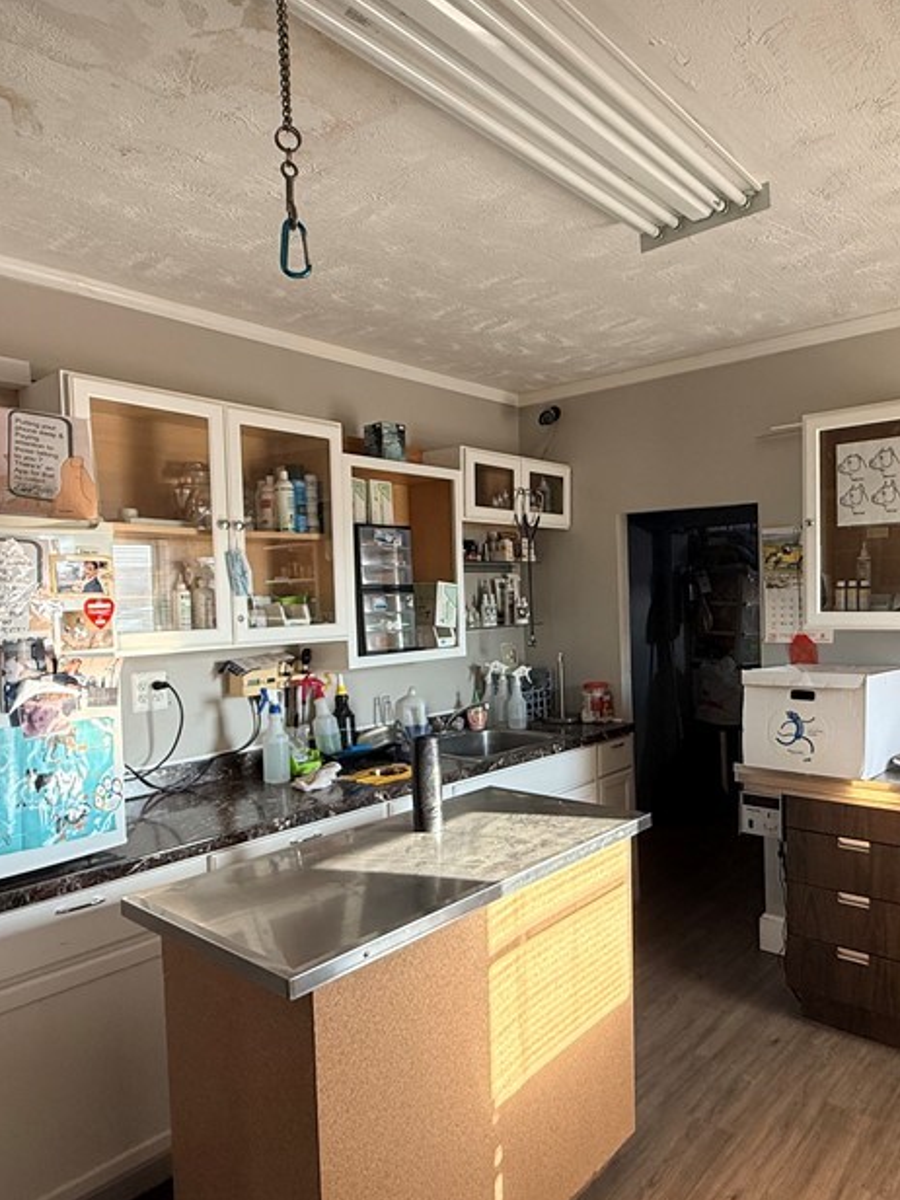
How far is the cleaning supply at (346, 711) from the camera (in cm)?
308.4
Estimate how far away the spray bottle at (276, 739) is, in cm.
286.8
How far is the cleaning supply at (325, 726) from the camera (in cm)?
293.9
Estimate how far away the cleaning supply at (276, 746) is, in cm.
286.8
